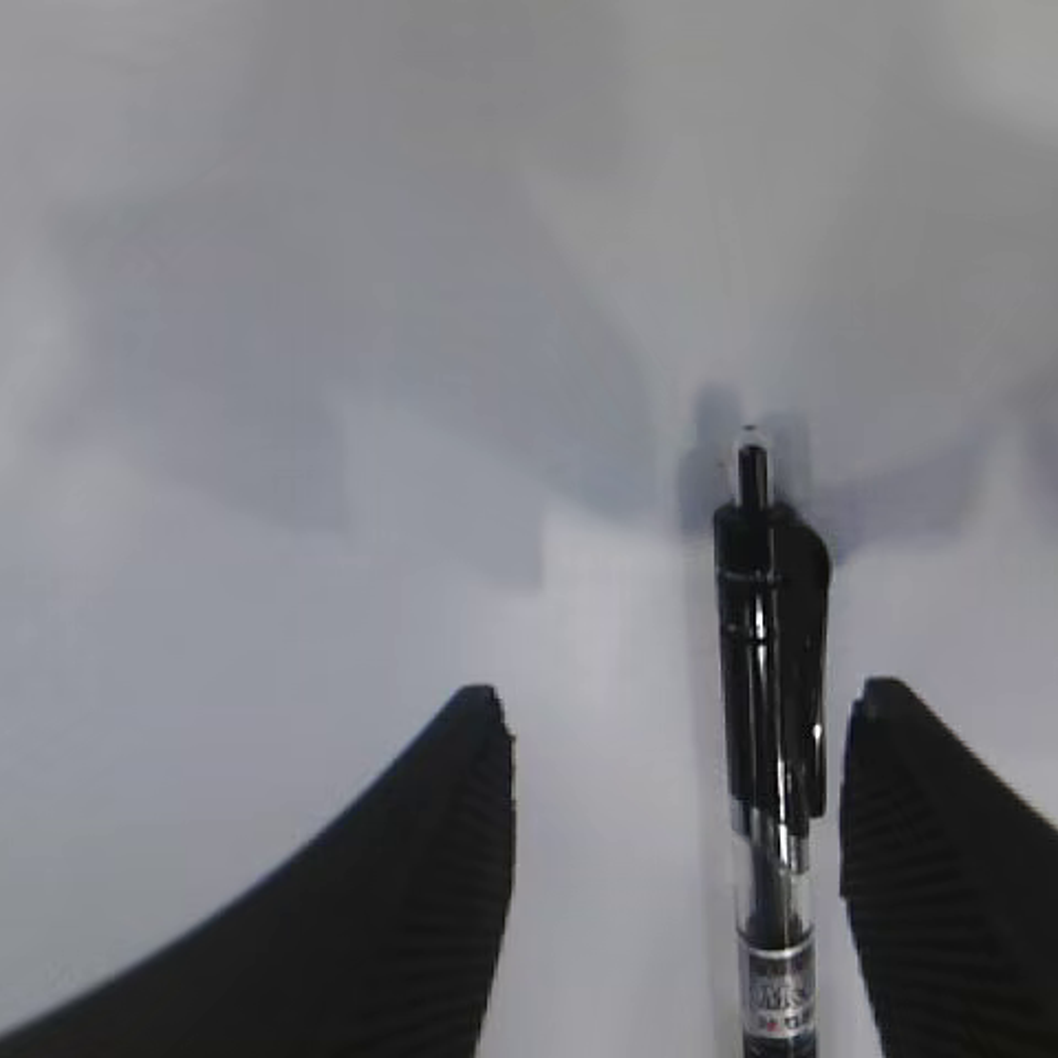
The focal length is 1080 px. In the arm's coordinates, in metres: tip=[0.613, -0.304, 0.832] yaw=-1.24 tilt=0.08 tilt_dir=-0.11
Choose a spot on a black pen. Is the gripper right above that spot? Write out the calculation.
Black pen: pixel (770, 728)
Spot straight below the gripper: (659, 576)
Error right in the picture: about 0.016 m
Error up in the picture: about -0.019 m
Picture right, in the arm's axes = (cos(yaw), sin(yaw)) = (cos(-1.24), sin(-1.24)) = (0.325, -0.946)
Picture up, in the arm's axes = (-sin(yaw), cos(yaw)) = (0.946, 0.325)
Move = error right * picture right + error up * picture up = 0.016 * (0.325, -0.946) + (-0.019) * (0.946, 0.325) = (-0.013, -0.021) m
Target = tip + move = (0.613, -0.304) + (-0.013, -0.021) = (0.600, -0.325) m
Distance to move = sqrt((-0.013)^2 + (-0.021)^2) = 0.025 m
Lined up (within 0.02 m)? 0.025 >= 0.02, so no
